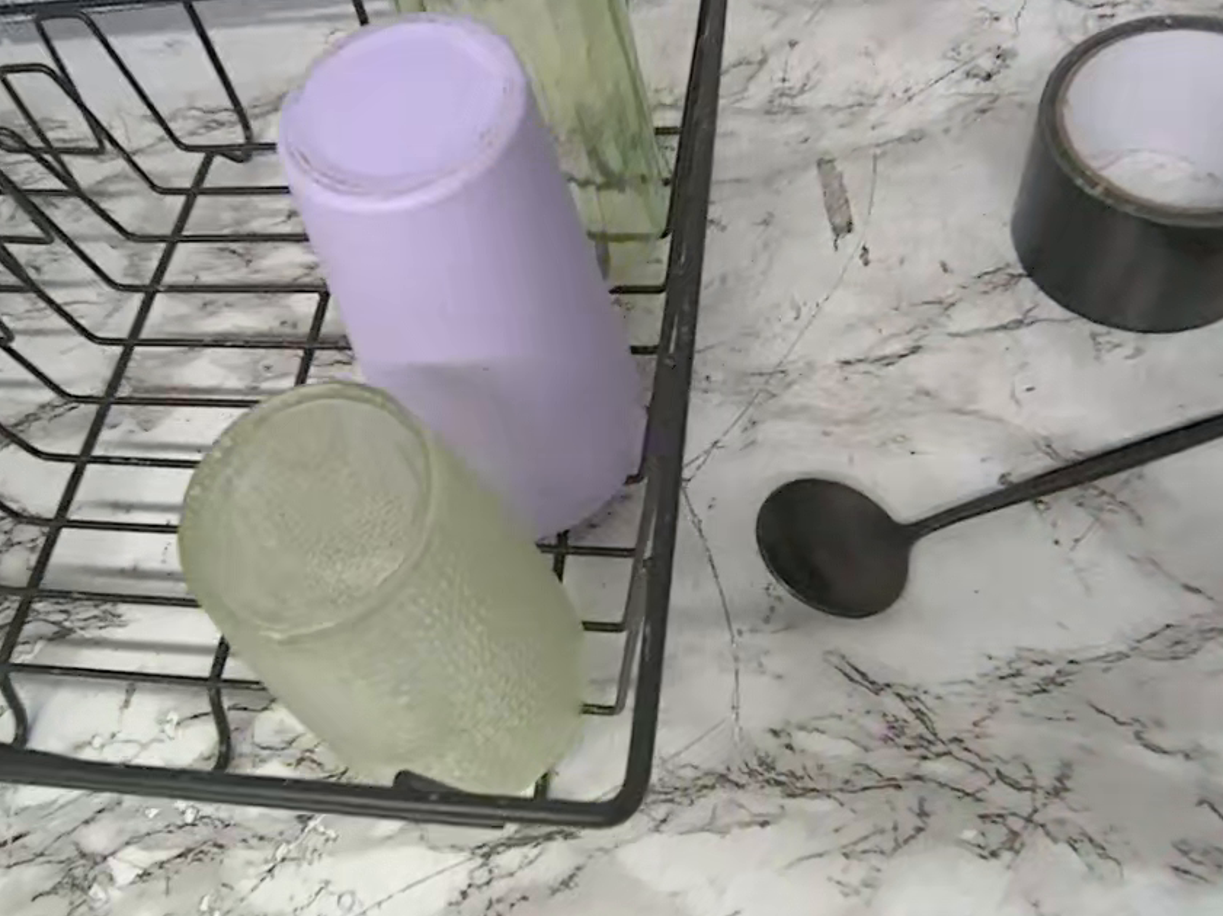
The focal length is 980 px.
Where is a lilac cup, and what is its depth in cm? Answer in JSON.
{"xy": [420, 166], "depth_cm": 21.8}
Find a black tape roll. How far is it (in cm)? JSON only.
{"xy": [1148, 239], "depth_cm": 31.5}
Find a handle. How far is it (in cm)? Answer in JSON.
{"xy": [1216, 426], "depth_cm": 32.6}
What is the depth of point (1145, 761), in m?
0.29
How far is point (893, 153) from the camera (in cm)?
40.4
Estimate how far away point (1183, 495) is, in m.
0.32
